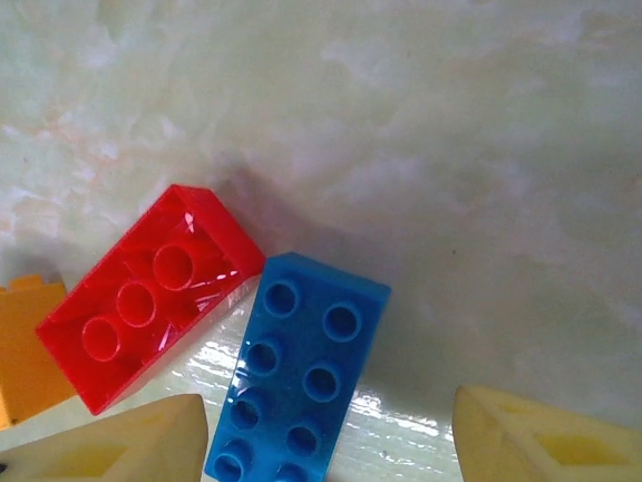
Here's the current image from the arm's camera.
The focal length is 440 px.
am i right that the point at (114, 46) is further from camera than the point at (260, 320)
(yes/no)
yes
what is distance between the point at (114, 46) and the point at (260, 320)
I need it in centimeters. Just the number.
10.4
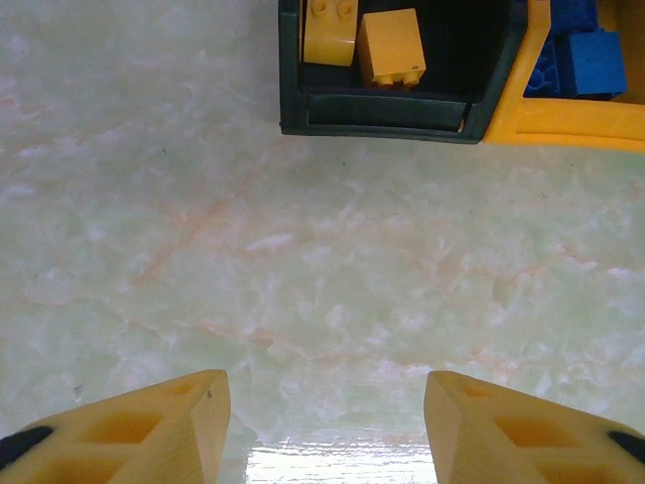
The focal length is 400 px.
am i right that the point at (510, 71) is further from camera than the point at (139, 386)
(yes/no)
no
what is distance between the point at (289, 226) and the point at (546, 96)
I need it in centimeters. Just the number.
18.1
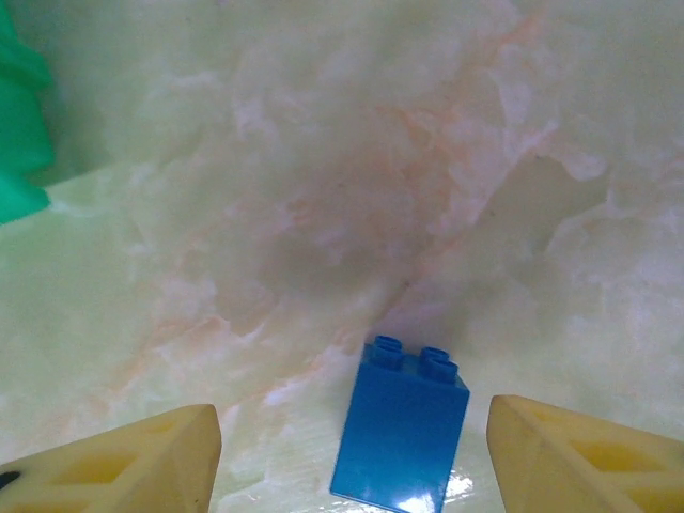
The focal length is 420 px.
what is distance between the point at (93, 164) and the point at (522, 357)
I need it in centimeters. Just the number.
17.2
